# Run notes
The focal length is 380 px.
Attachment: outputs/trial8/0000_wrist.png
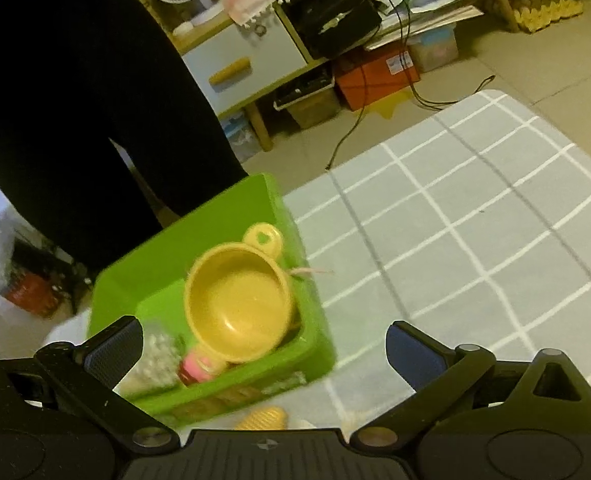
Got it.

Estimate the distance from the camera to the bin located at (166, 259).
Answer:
42 cm
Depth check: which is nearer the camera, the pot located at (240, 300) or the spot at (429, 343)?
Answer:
the spot at (429, 343)
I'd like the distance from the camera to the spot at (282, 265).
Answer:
26 cm
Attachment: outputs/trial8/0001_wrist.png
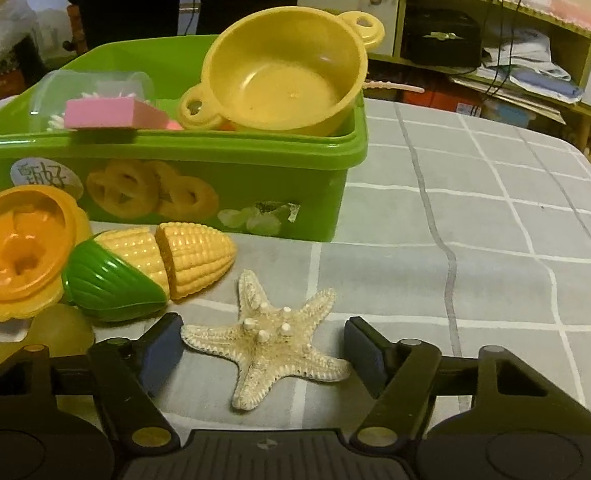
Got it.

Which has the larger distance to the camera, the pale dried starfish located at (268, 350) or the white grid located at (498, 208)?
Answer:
the white grid
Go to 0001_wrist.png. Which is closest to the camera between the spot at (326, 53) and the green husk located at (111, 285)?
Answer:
the green husk located at (111, 285)
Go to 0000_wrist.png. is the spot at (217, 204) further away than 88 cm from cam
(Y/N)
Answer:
N
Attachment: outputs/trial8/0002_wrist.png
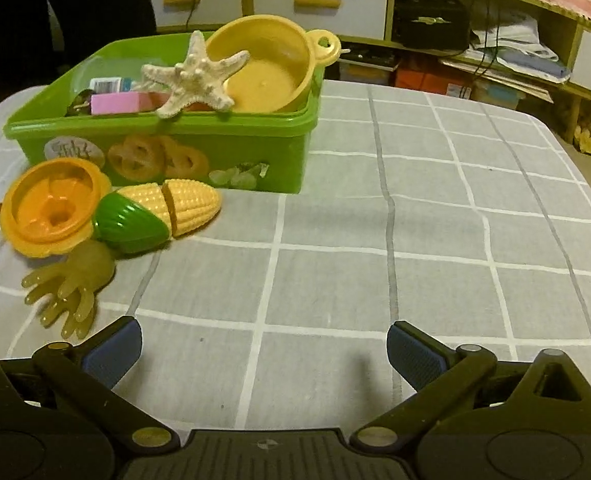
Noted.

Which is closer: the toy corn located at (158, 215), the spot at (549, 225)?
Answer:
the toy corn located at (158, 215)
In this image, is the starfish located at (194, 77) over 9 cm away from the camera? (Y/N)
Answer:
Y
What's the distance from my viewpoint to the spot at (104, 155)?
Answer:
25 cm
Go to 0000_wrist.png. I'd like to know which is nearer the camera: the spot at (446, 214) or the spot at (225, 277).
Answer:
the spot at (225, 277)
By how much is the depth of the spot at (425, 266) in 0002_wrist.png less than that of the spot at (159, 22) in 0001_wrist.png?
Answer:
30 cm
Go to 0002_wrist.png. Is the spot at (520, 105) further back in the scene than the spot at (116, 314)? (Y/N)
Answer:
Y
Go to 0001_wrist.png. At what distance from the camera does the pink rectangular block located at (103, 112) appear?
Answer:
15 cm
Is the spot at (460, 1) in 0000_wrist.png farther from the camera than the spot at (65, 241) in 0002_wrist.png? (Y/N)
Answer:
Y
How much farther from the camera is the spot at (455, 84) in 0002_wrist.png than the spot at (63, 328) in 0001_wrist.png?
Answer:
80 cm
